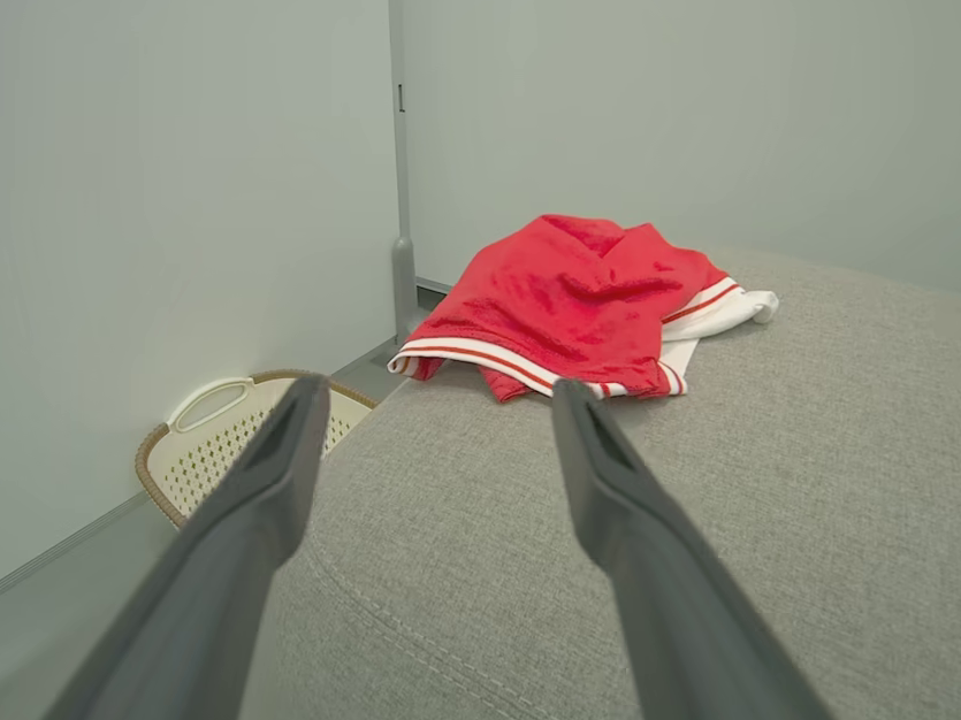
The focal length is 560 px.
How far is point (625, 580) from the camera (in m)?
0.074
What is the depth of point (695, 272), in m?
0.378
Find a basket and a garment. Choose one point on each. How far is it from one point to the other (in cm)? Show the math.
Basket: pixel (190, 450), depth ≈ 67.2 cm
Garment: pixel (589, 304), depth ≈ 35.6 cm
Offset in the image plane ≈ 41.0 cm
Depth offset = 67.2 - 35.6 = 31.6 cm
Straight-line distance = sqrt(offset in the image plane^2 + depth offset^2) = sqrt(41.0^2 + 31.6^2) = 51.8 cm
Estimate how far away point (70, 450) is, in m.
0.569
